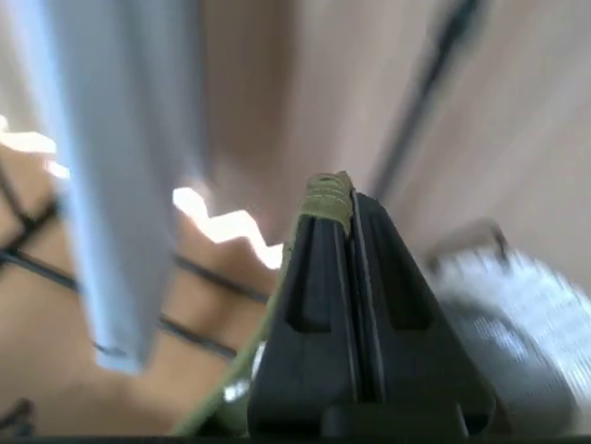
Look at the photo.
camera-to-pixel (552, 55) distance:
57 centimeters.
camera depth of pixel (580, 323):
64 centimeters.
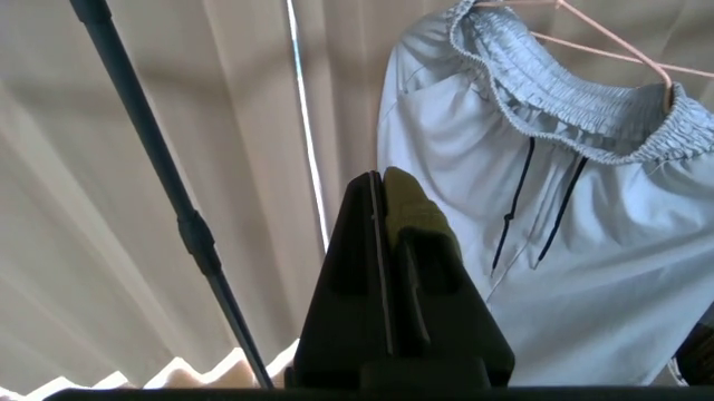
camera-to-pixel (455, 117) distance:
44 centimeters.
camera depth of pixel (271, 329):
102 centimeters.
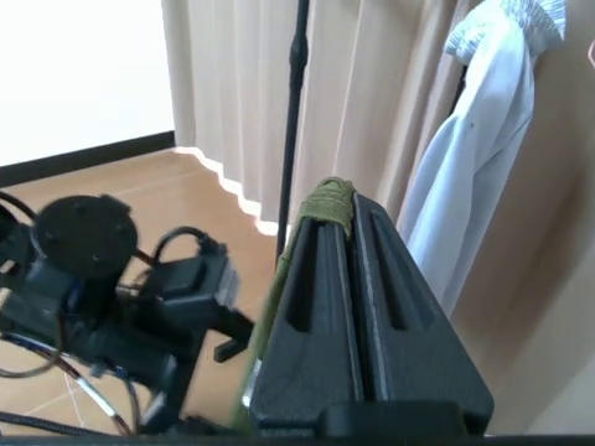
camera-to-pixel (274, 35) distance:
101 centimeters.
camera depth of pixel (568, 214):
65 centimeters.
